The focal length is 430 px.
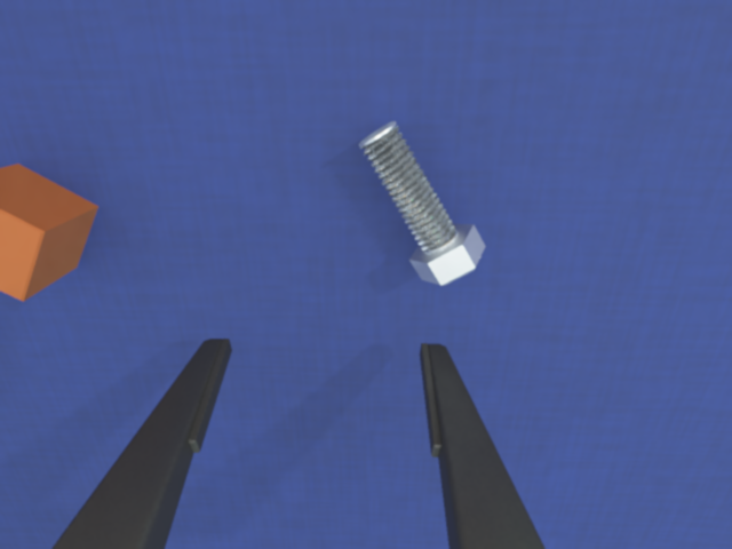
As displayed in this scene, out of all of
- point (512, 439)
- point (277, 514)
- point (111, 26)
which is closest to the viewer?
point (111, 26)

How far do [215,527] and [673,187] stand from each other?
0.756ft

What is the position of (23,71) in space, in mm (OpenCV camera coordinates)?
(-96, -57, 120)

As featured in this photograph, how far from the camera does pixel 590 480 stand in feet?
0.596

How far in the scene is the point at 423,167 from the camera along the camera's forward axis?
0.421ft

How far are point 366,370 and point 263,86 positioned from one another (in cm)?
10.1

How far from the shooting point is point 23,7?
11.4 centimetres

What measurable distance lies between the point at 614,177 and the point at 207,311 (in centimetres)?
13.9

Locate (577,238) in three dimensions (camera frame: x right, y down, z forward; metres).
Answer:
(0.067, -0.011, 0.136)

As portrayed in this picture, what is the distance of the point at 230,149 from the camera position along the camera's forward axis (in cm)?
12.8

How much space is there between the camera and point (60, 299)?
5.97 inches

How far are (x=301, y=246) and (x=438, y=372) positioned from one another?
0.059 meters

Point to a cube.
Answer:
[39,231]

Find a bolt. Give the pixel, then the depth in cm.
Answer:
(422, 211), 11.9 cm

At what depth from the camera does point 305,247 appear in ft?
0.461

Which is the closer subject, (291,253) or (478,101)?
(478,101)

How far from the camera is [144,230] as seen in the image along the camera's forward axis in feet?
0.458

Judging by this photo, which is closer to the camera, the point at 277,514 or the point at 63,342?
the point at 63,342

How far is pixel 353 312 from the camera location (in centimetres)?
15.0
